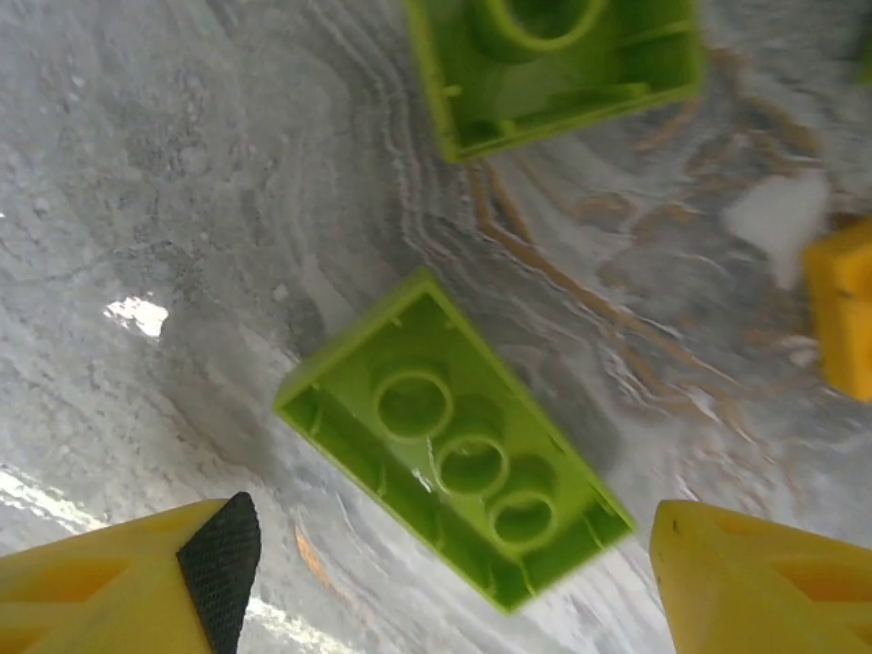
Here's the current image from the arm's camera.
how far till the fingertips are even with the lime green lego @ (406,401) 7 millimetres
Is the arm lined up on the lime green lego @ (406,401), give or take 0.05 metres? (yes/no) yes
